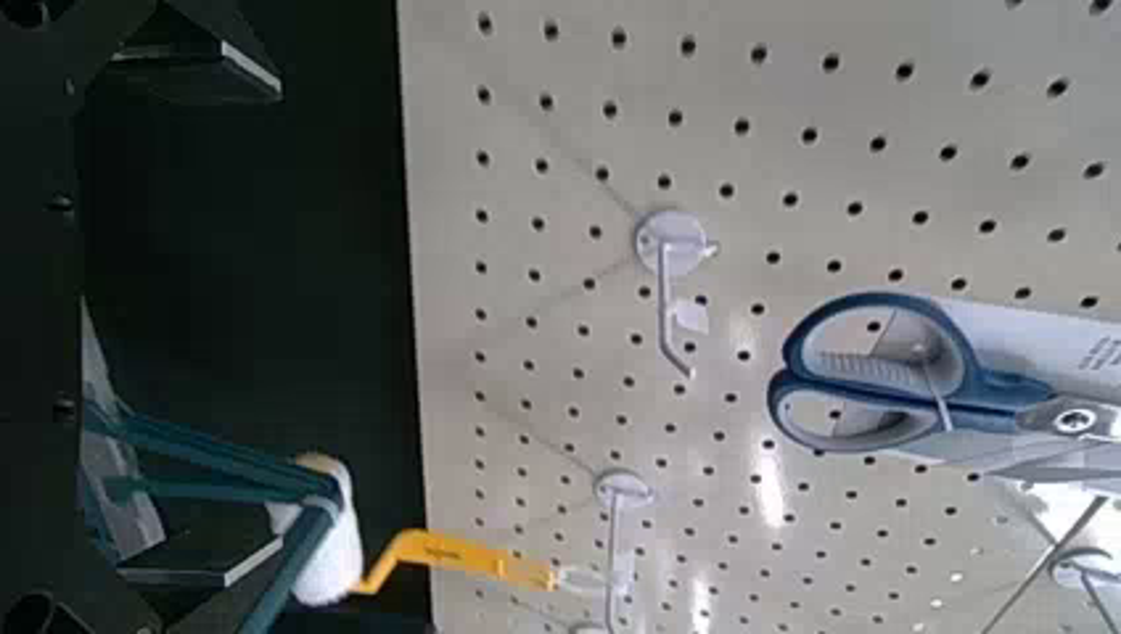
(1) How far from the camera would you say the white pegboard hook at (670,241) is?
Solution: 27.5 centimeters.
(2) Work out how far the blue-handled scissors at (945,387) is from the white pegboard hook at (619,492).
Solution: 21.4 centimeters.
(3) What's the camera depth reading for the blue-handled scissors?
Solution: 19.4 centimeters.
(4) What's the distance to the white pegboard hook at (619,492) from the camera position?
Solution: 36.6 centimeters.
